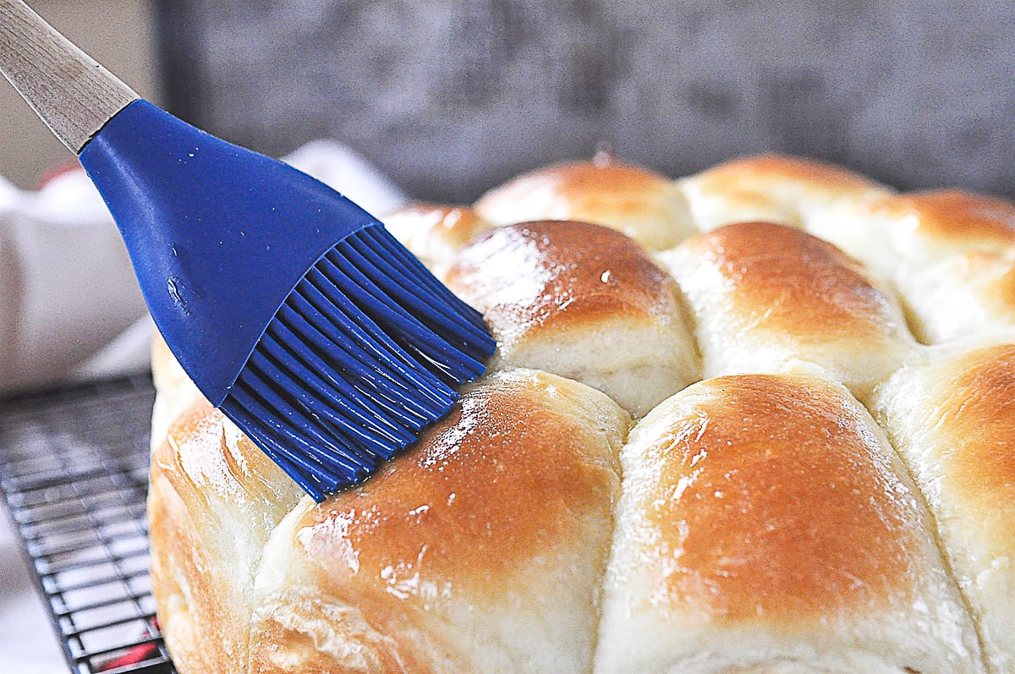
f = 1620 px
1. how far away is the blue silicone brush head at 283,298 from the dinner roll at 787,305
Roughly is fine.
The dinner roll at 787,305 and the blue silicone brush head at 283,298 are 0.09m apart.
2. How far off is the blue silicone brush head at 283,298 from whoever took this picture? Roughly is fine.
The camera depth at the blue silicone brush head at 283,298 is 0.27m.
3. How far from the camera would you say the dinner roll at 787,305 is? Roughly is fine.
The distance between the lens and the dinner roll at 787,305 is 0.29m.
4. Please report the distance between the lens and point 530,463. Roughly is fine.
The distance from the camera to point 530,463 comes out to 0.26m.
5. Point 558,555 is how far from the camera? Roughly is fine.
Point 558,555 is at a depth of 0.25m.
6. Find the distance between point 407,548 and the camera. Roughly is fine.
From the lens, point 407,548 is about 0.25m away.
7. Compute the depth of point 1014,560 in camera coordinates. Roughly is fine.
Seen from the camera, point 1014,560 lies at a depth of 0.25m.
